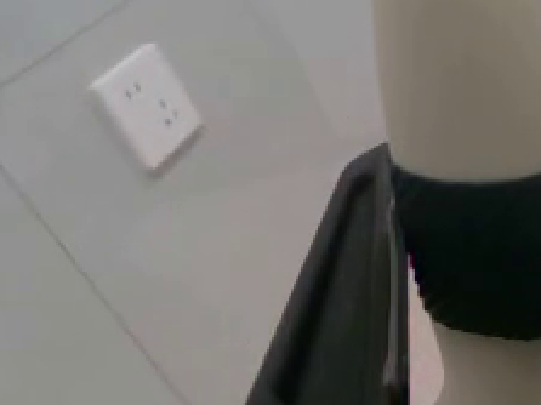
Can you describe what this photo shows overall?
The photo is a tilted, slightly blurry view of a pale tiled surface with a white electrical outlet on it. On the right, close to the camera, there is a smooth cream-colored object with a wide black band around it. A dark, angular piece that may be part of the gripper sticks up beside it.
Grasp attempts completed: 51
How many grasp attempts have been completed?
51 grasp attempts have been completed.
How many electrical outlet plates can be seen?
There is one electrical outlet plate in view.
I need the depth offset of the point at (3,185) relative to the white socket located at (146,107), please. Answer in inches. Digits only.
-4.6
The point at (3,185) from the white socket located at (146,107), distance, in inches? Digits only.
6.1
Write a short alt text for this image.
A cream object with a black band and a dark angular part in front of a pale tiled surface with an outlet.
